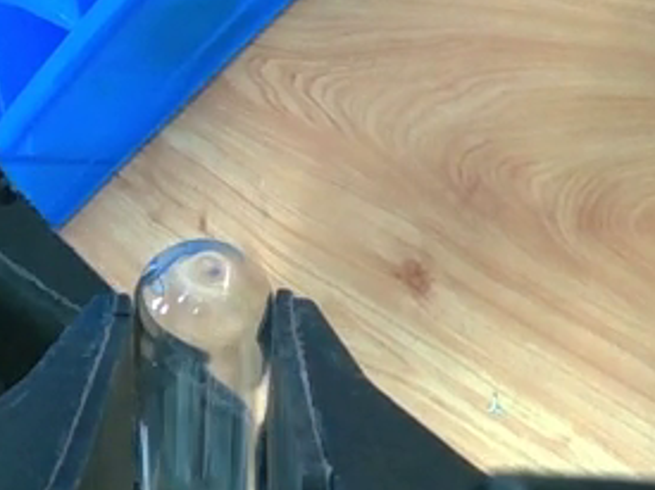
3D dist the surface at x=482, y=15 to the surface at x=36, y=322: 0.245 meters
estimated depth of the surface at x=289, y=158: 0.449 meters
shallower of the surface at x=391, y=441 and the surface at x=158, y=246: the surface at x=391, y=441
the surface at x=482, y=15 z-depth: 0.378 meters
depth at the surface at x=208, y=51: 0.460 meters
